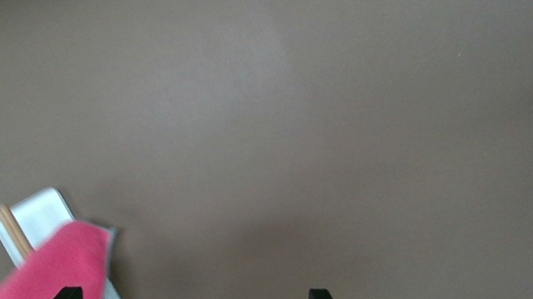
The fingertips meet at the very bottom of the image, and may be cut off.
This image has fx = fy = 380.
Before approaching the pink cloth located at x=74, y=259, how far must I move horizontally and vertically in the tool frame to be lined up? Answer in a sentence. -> It's 15.7 cm left and 8.4 cm down.
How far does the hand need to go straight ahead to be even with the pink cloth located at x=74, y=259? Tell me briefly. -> Close to 25.6 cm.
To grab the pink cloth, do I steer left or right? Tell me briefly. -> Left, no doubt.
